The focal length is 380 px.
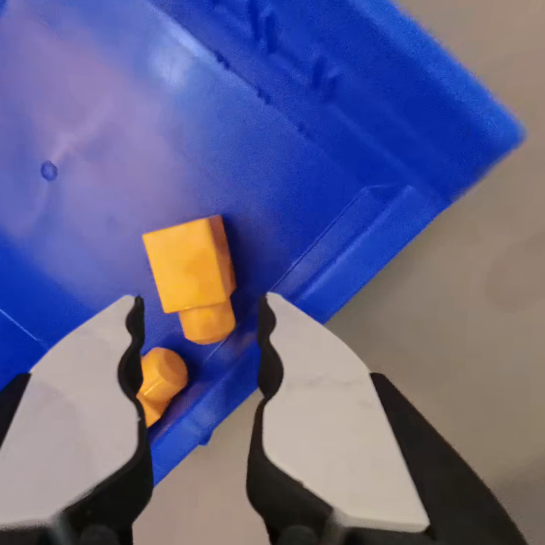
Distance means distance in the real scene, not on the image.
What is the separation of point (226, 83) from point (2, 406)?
0.166 m

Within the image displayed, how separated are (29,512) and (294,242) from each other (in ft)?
0.533

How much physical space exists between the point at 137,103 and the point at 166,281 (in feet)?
0.291

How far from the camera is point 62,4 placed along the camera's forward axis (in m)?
0.184

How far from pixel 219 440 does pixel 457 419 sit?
0.130 meters

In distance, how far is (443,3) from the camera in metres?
0.182

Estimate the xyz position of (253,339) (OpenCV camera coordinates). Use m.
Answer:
(-0.010, 0.030, 0.161)

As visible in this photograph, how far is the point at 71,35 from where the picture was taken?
18.5cm

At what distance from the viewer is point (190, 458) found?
22.4 centimetres

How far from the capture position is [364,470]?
0.069 metres

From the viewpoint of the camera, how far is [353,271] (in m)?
0.150

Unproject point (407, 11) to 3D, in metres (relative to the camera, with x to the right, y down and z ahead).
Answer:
(0.049, -0.100, 0.182)

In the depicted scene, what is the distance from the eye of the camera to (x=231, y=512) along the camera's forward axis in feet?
0.755

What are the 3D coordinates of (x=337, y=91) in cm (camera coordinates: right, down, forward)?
(1.6, -5.0, 12.6)

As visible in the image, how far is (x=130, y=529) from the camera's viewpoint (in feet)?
0.773

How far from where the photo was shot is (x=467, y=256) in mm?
197
